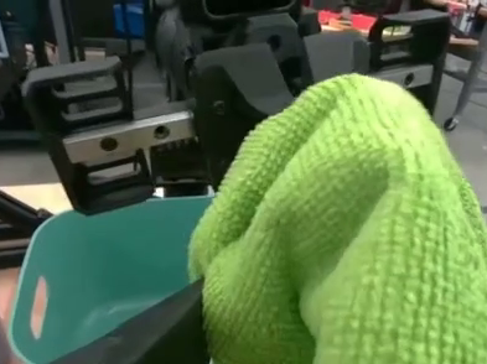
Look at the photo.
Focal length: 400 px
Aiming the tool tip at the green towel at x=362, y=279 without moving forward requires 0.002m right and 0.025m up.
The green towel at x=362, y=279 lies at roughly 0.065m from the camera.
